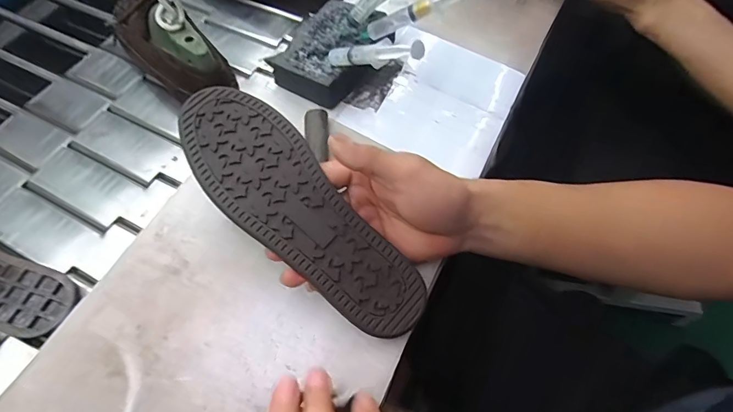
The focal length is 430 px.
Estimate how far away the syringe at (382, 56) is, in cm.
39.3
